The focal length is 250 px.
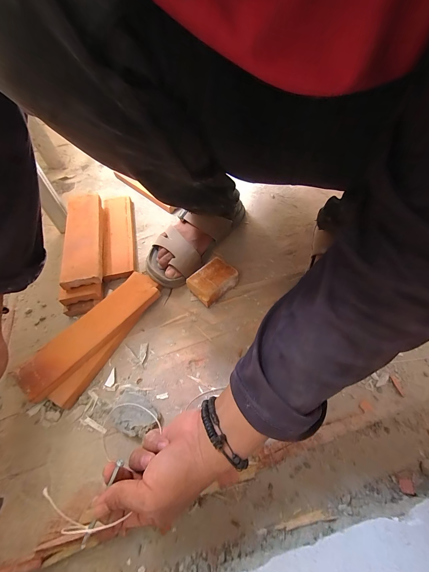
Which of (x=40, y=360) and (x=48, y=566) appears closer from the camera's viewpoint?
(x=48, y=566)

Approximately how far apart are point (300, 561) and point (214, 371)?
8.38 inches

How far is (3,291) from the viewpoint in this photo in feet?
0.906

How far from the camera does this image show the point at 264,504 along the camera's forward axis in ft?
0.953

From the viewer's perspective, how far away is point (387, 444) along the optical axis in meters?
0.311

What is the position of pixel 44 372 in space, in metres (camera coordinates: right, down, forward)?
(-0.233, 0.119, 0.345)

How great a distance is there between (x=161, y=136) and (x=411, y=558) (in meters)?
0.329

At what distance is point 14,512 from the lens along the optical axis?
0.289m

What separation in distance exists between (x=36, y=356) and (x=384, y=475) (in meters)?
0.474

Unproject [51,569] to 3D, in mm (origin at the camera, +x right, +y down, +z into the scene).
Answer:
(-175, 303, 269)

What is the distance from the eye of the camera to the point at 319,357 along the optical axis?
0.187 meters

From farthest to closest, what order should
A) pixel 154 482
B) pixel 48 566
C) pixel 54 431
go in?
pixel 54 431 > pixel 48 566 > pixel 154 482

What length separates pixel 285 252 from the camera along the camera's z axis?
48.4 cm

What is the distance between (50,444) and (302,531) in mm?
316

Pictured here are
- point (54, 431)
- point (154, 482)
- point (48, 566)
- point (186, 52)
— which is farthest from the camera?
point (54, 431)

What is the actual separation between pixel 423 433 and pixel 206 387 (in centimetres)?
27.9

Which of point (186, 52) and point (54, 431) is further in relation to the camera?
point (54, 431)

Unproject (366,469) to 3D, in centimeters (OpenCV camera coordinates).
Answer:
(18.1, 21.9, 29.9)

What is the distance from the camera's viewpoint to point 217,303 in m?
0.427

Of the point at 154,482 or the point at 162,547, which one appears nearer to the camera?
the point at 154,482

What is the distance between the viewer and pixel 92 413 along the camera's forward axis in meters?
0.345

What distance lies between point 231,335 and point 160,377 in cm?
12.4

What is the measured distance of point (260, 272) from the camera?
0.465 meters
